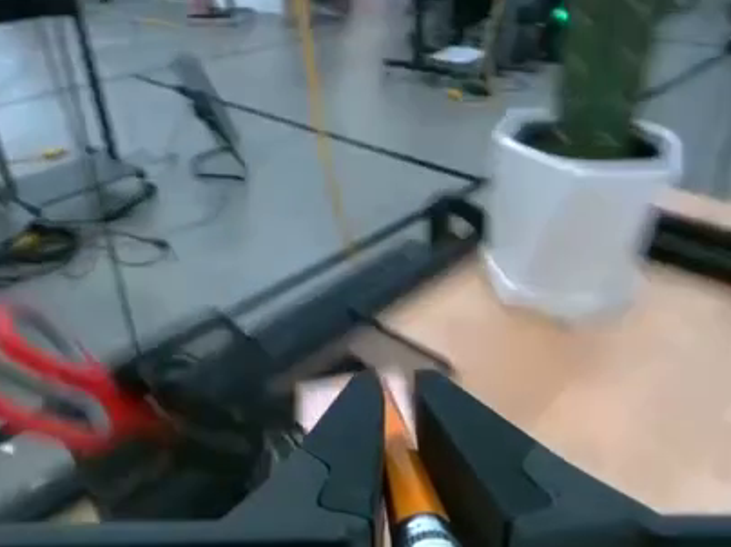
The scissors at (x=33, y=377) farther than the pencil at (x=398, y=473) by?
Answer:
16.3 centimetres
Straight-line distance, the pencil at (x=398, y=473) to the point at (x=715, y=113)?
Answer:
403.0 centimetres
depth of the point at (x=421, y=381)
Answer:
10.2 centimetres
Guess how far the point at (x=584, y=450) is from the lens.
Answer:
37.7 centimetres
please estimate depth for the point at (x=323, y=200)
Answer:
270.5 centimetres
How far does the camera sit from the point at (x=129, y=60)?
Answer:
474.9 centimetres
